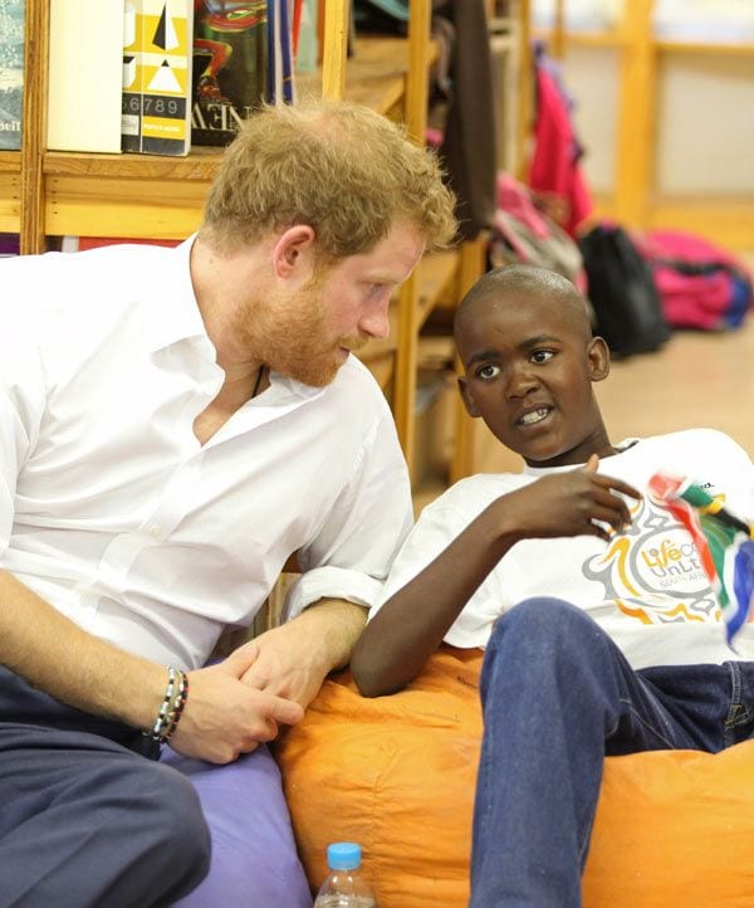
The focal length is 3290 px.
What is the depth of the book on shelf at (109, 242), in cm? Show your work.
Edges: (74, 243), (180, 243)
Real span ~ 15.9 cm
Span in pixels = 180 - 74 = 106 px
Distance from the camera = focal length * real span / span in pixels = 3290 * 15.9 / 106 = 493.5 cm
